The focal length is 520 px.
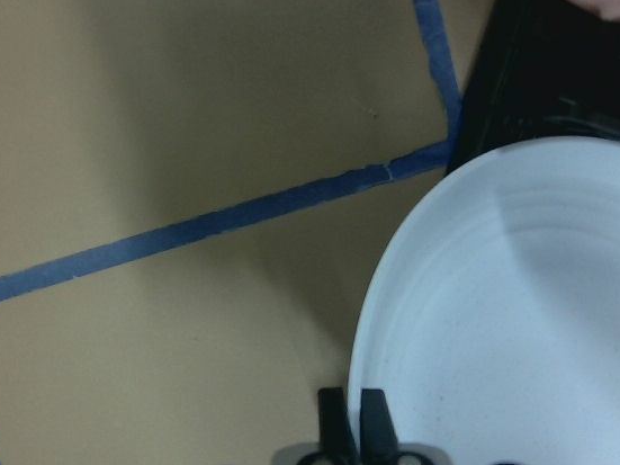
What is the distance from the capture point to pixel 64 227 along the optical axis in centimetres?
20.9

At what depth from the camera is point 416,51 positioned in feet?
0.673

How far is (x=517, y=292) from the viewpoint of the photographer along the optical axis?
0.620 feet

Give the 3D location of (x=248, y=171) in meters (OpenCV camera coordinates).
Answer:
(-0.025, -0.024, 0.210)

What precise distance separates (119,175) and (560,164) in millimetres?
162

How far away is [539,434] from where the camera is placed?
0.628ft

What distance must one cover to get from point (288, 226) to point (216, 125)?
0.162 ft

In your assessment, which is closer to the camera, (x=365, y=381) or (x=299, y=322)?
(x=365, y=381)

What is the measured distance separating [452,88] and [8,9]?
17.1 centimetres

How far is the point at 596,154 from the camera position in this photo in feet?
0.561

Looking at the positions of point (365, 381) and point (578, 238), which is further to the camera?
point (578, 238)

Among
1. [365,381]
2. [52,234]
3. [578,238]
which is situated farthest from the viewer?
[52,234]

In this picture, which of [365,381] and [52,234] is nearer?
[365,381]

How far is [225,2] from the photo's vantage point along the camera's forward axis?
0.646ft

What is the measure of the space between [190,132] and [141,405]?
0.119 m

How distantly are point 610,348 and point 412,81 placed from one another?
0.126 m

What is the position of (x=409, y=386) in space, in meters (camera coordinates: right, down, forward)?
(0.034, 0.053, 0.179)

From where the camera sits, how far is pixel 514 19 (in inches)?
7.85

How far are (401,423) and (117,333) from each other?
0.398ft

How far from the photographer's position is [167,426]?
22.8 centimetres

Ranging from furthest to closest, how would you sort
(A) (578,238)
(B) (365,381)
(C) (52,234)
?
1. (C) (52,234)
2. (A) (578,238)
3. (B) (365,381)

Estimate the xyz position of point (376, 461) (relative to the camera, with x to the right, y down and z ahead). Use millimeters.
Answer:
(15, 52, 118)

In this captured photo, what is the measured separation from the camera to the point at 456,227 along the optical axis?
0.175m
